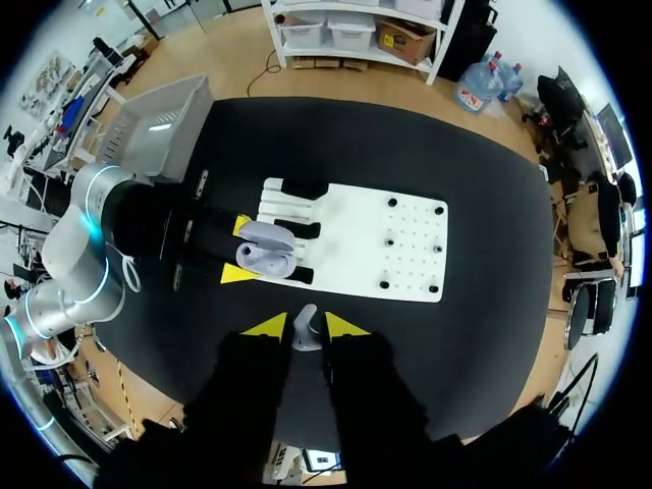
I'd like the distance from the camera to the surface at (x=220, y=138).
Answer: About 36.1 cm from the camera.
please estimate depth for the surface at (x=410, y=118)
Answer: I'd say 33.1 cm.
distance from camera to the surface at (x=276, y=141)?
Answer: 34.7 cm from the camera.
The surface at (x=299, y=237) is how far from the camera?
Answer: I'd say 29.9 cm.
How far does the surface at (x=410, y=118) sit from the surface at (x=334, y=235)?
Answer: Straight line: 26.9 cm.
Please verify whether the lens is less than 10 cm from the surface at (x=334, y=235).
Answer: nope
